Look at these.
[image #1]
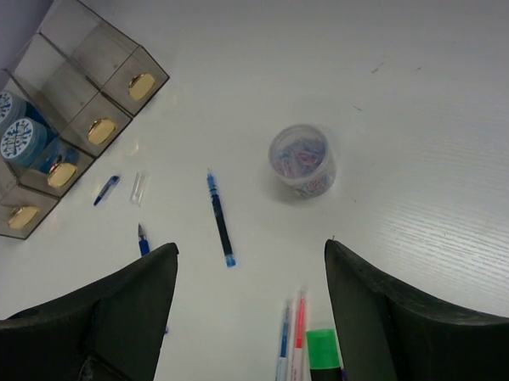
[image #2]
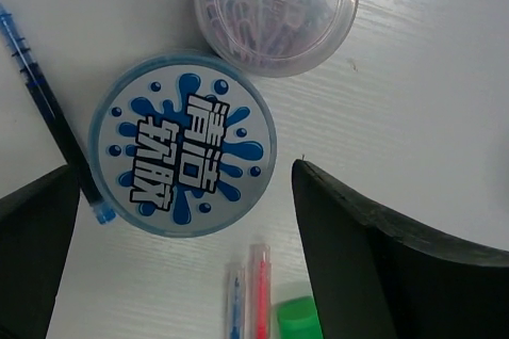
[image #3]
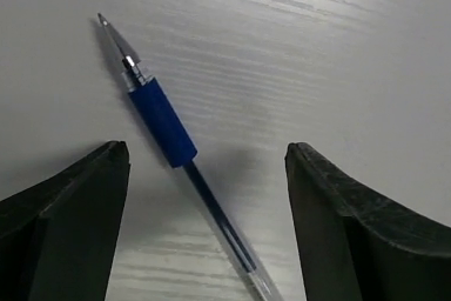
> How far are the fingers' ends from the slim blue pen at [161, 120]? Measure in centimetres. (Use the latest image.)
1.7 centimetres
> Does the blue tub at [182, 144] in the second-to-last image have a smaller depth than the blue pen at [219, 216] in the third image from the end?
Yep
